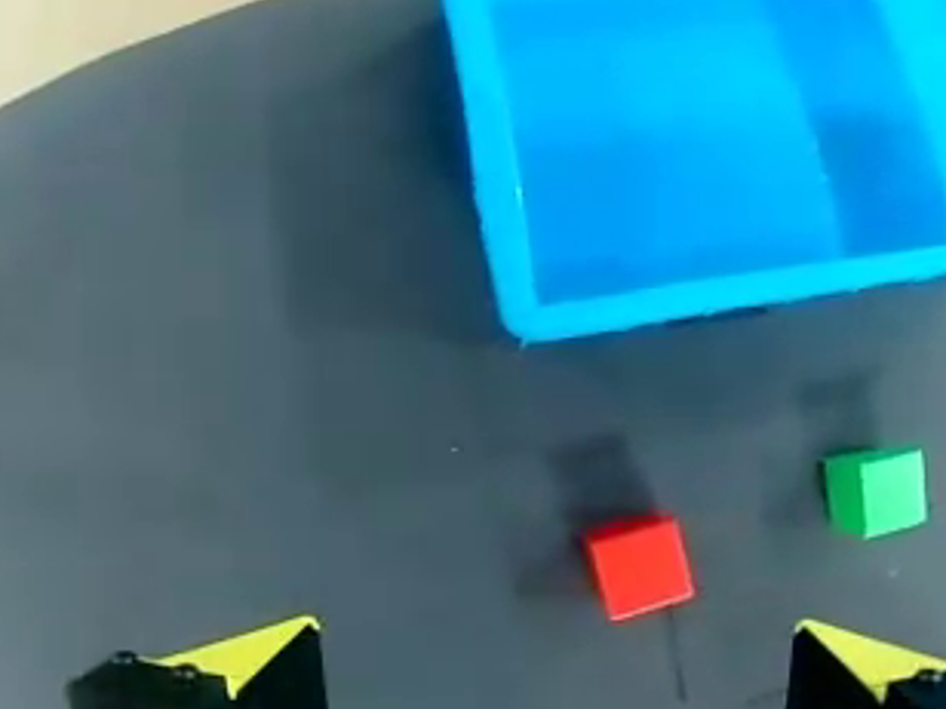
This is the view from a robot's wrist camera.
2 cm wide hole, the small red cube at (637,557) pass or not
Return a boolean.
false

